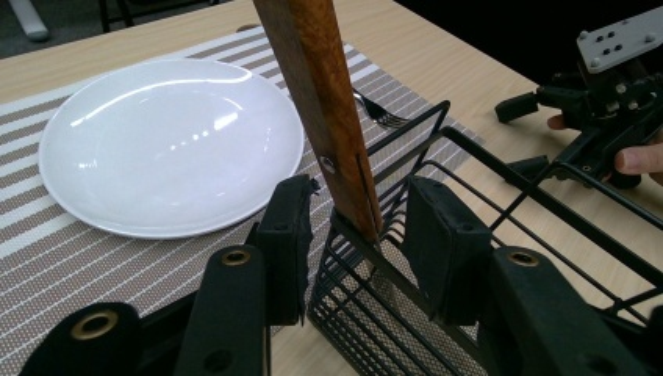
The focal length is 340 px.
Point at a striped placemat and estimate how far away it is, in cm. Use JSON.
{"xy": [72, 265], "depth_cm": 22.0}
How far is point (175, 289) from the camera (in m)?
0.222
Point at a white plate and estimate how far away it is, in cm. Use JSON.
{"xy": [171, 144], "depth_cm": 28.7}
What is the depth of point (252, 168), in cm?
28.4
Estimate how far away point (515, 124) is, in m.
0.388
